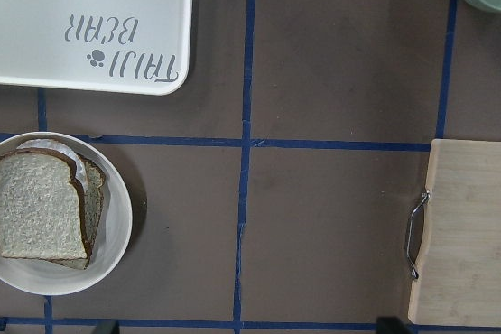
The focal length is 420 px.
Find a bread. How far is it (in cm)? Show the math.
Pixel: (36, 192)
Endpoints: (31, 148), (45, 259)
Size in pixels = sqrt((45 - 31)**2 + (259 - 148)**2) = 112 px
Physical size ~ 13.2 cm
Distance = focal length * physical size / size in pixels = 420 * 13.2 / 112 = 49.5 cm
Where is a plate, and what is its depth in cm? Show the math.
Pixel: (36, 276)
Endpoints: (46, 132), (46, 294)
Size in pixels = 294 - 132 = 162 px
Physical size ~ 19.7 cm
Distance = focal length * physical size / size in pixels = 420 * 19.7 / 162 = 51.1 cm
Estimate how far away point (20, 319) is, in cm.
54.1
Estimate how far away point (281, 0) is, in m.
0.480
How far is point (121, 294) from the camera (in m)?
0.537
